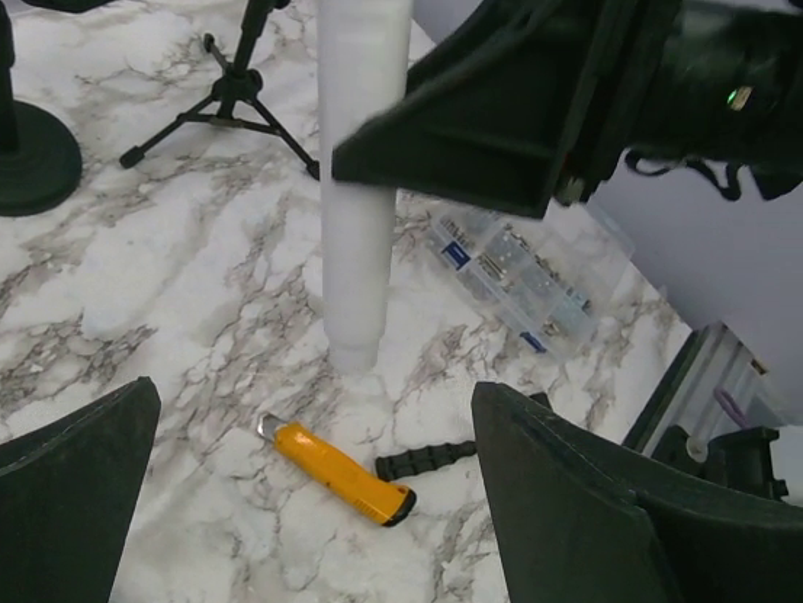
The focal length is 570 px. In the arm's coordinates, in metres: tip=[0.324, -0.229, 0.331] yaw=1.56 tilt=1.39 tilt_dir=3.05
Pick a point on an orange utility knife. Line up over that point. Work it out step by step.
Orange utility knife: at (385, 502)
Going straight down, the gripper lands at: (169, 547)
Error right in the picture ≈ 0.161 m
Error up in the picture ≈ 0.039 m
Picture right, in the arm's axes = (cos(yaw), sin(yaw)) = (cos(1.56), sin(1.56)) = (0.011, 1.000)
Picture up, in the arm's axes = (-sin(yaw), cos(yaw)) = (-1.000, 0.011)
Move = error right * picture right + error up * picture up = 0.161 * (0.011, 1.000) + 0.039 * (-1.000, 0.011) = (-0.037, 0.161) m
Goal = tip + move = (0.324, -0.229) + (-0.037, 0.161) = (0.287, -0.068) m
Length of the move = sqrt((-0.037)^2 + 0.161^2) = 0.165 m
Lined up before the move (within 0.02 m)? 0.165 >= 0.02, so no
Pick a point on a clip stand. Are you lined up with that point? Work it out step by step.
Clip stand: at (240, 83)
Going straight down, the gripper lands at: (169, 547)
Error right in the picture ≈ -0.002 m
Error up in the picture ≈ 0.383 m
Picture right, in the arm's axes = (cos(yaw), sin(yaw)) = (cos(1.56), sin(1.56)) = (0.011, 1.000)
Picture up, in the arm's axes = (-sin(yaw), cos(yaw)) = (-1.000, 0.011)
Move = error right * picture right + error up * picture up = -0.002 * (0.011, 1.000) + 0.383 * (-1.000, 0.011) = (-0.383, 0.002) m
Goal = tip + move = (0.324, -0.229) + (-0.383, 0.002) = (-0.059, -0.227) m
Length of the move = sqrt((-0.383)^2 + 0.002^2) = 0.383 m
Lined up (within 0.02 m)? 0.383 >= 0.02, so no
